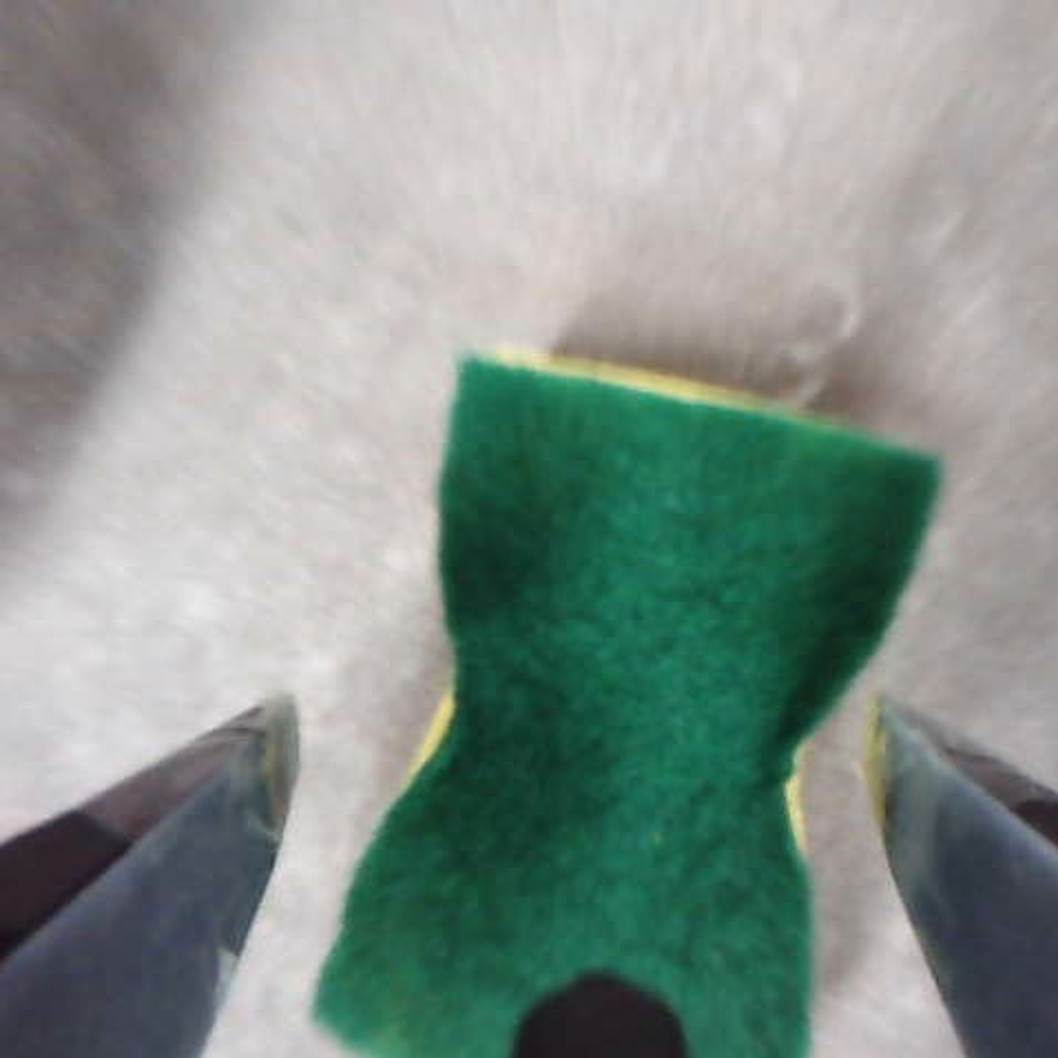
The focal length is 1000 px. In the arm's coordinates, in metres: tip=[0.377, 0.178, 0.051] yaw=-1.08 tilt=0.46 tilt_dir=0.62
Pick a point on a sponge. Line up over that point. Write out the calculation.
Sponge: pixel (642, 751)
Spot straight below the gripper: (583, 721)
Gap right in the picture ~ 0.008 m
Gap up in the picture ~ -0.003 m
Picture right, in the arm's axes = (cos(yaw), sin(yaw)) = (cos(-1.08), sin(-1.08)) = (0.471, -0.882)
Picture up, in the arm's axes = (-sin(yaw), cos(yaw)) = (0.882, 0.471)
Move = gap right * picture right + gap up * picture up = 0.008 * (0.471, -0.882) + (-0.003) * (0.882, 0.471) = (0.001, -0.008) m
Target = tip + move = (0.377, 0.178) + (0.001, -0.008) = (0.378, 0.170) m
Length of the move = sqrt(0.001**2 + (-0.008)**2) = 0.008 m
Lined up already (within 0.02 m)? 0.008 < 0.02, so yes
